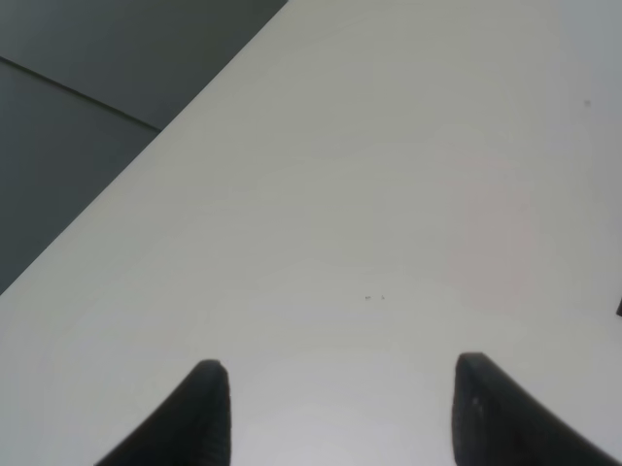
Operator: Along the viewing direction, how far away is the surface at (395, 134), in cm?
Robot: 33.5 centimeters.
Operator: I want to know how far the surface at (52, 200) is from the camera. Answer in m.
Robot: 0.530 meters.
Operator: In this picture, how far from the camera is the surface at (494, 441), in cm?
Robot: 9.6 centimeters.
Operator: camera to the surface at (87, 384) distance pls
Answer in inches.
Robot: 15.4 inches.
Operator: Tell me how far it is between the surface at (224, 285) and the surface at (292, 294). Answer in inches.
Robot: 1.8 inches.
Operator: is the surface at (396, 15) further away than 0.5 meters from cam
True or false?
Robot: False.
